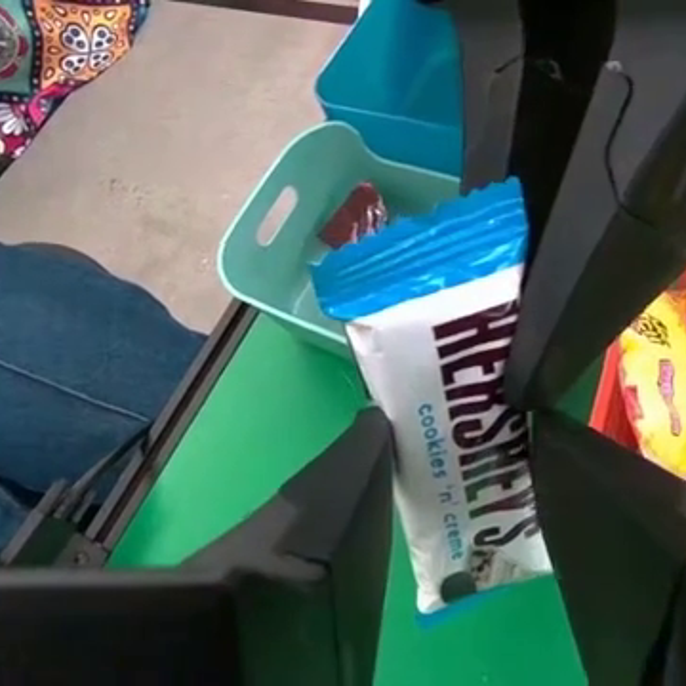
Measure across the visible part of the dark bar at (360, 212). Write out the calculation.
Actual span ≈ 3.7 cm
Edge pixels: (329, 244), (379, 194)
Apparent span = √((379 − 329)² + (244 − 194)²) = 71 px
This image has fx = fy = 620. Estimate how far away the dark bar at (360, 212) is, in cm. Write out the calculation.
Depth = focal length × actual span / apparent span = 620 × 3.7 / 71 = 32.3 cm
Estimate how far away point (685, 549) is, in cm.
6.1
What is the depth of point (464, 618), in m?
0.245
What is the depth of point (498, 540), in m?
0.114
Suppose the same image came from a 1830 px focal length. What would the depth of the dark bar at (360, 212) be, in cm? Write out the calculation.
Depth = focal length × actual span / apparent span = 1830 × 3.7 / 71 = 95.4 cm
